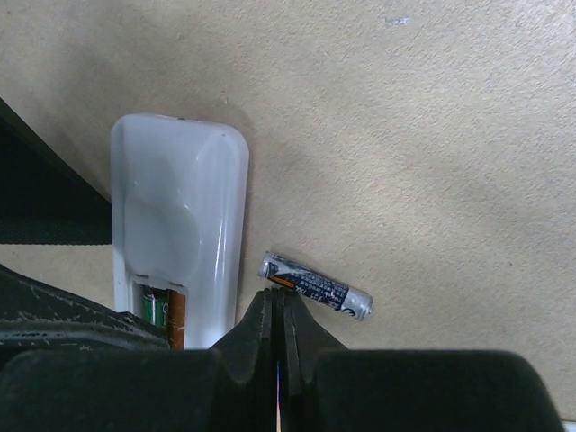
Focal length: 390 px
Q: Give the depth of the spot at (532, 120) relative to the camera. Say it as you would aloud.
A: twelve centimetres
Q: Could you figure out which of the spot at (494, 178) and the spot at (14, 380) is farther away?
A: the spot at (494, 178)
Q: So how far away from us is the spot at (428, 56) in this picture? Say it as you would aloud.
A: twelve centimetres
